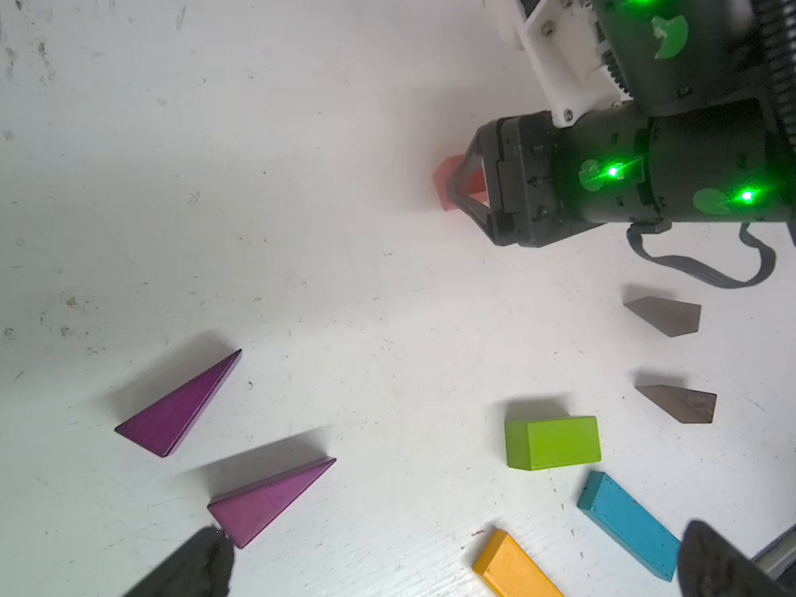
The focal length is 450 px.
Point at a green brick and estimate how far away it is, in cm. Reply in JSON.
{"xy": [546, 443], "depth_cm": 30.9}
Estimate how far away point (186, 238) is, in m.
0.268
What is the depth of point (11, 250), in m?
0.233
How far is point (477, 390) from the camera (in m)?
0.325
